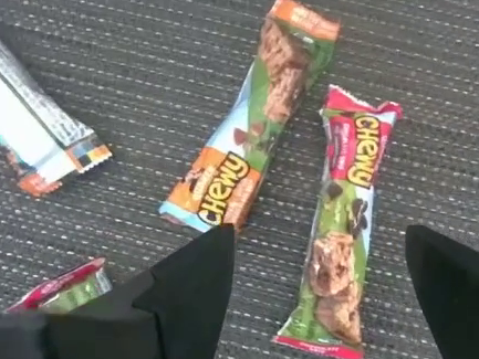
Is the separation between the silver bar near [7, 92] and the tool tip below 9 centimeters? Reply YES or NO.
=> NO
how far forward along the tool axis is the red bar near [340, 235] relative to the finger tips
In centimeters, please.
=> 3.6 centimeters
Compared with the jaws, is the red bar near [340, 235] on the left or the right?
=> Right
